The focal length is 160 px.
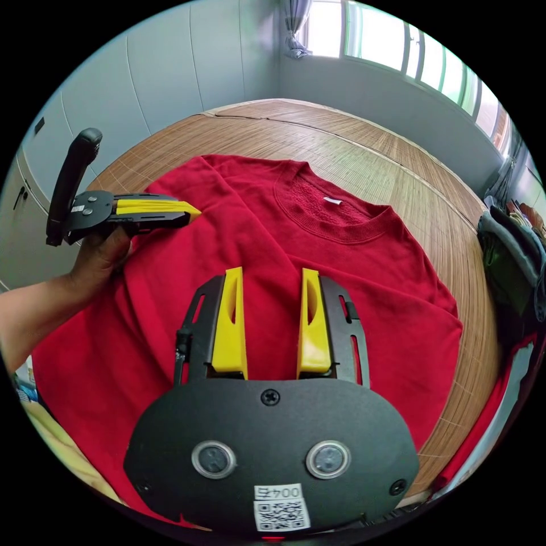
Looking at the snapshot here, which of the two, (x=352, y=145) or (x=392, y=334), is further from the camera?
(x=352, y=145)

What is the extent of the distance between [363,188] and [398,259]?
0.672 ft

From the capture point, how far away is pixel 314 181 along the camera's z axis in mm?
269

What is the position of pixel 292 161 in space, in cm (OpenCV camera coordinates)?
(3.7, -25.1, 28.8)

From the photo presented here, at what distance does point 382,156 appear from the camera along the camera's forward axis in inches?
16.68

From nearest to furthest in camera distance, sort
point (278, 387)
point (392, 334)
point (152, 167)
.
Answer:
1. point (278, 387)
2. point (392, 334)
3. point (152, 167)

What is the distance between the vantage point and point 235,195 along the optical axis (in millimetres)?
231

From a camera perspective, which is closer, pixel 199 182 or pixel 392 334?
pixel 392 334

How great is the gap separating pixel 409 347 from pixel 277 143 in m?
0.588

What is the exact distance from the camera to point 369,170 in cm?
35.3

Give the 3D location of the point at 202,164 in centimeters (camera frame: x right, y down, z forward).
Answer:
(-16.5, -25.6, 28.2)

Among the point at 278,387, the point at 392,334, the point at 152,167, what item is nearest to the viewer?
the point at 278,387

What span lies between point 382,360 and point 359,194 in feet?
1.062

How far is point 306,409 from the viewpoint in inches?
1.65

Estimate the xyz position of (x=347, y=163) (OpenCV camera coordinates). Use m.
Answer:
(0.207, -0.326, 0.357)

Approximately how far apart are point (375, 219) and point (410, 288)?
0.130 meters

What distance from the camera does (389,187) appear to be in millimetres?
326

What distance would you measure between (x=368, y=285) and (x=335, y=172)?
12.15 inches

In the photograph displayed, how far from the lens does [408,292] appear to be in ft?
0.619

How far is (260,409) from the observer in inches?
1.66

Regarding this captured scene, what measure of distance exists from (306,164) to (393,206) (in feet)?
0.746

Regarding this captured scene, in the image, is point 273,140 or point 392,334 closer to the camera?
point 392,334

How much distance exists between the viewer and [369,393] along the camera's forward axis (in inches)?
1.72
